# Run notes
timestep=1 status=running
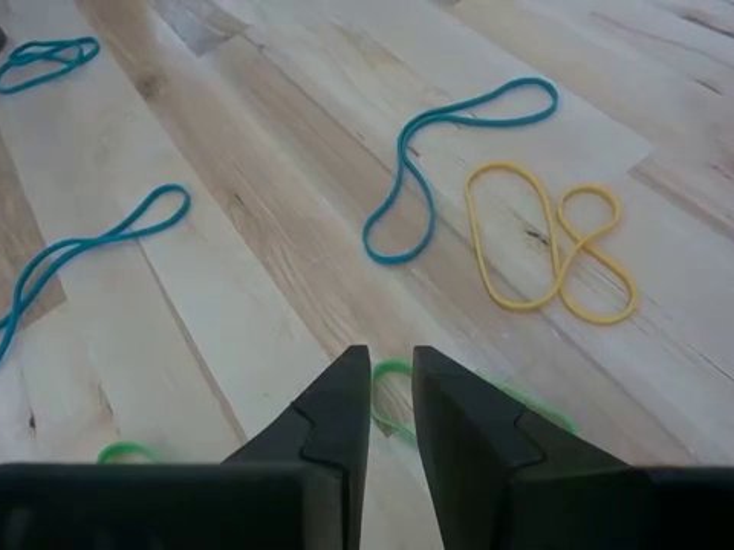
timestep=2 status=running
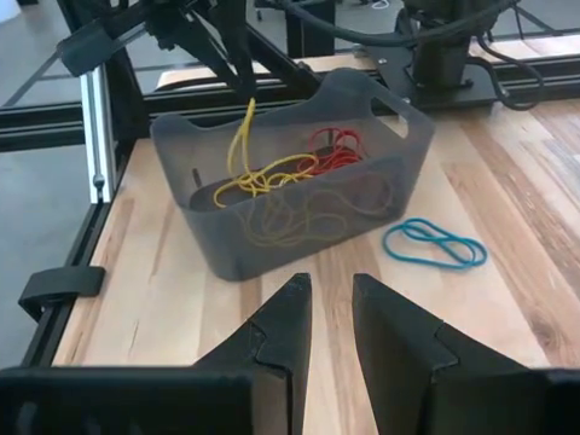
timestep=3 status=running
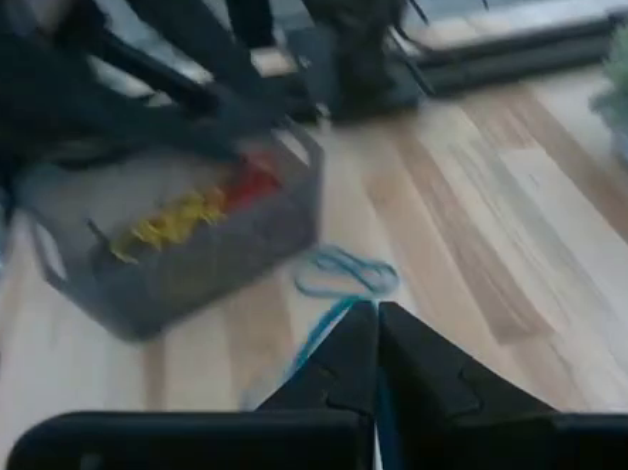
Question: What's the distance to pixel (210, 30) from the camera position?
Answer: 13 centimetres

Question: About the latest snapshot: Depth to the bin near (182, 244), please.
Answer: 30 centimetres

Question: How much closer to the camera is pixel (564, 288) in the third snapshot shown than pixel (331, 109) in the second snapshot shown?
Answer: 6 centimetres

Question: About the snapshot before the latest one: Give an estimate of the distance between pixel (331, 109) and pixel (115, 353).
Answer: 28 centimetres

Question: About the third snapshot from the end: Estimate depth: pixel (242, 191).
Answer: 25 centimetres

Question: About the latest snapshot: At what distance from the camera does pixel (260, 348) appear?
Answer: 32 centimetres

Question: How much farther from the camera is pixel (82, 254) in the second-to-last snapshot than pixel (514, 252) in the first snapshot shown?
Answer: 12 centimetres

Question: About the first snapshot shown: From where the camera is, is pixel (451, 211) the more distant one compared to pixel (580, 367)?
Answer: Yes

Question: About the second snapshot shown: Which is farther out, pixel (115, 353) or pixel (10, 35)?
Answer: Pixel (10, 35)

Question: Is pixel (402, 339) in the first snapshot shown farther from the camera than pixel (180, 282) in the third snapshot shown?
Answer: No

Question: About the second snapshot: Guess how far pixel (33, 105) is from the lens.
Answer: 48 centimetres

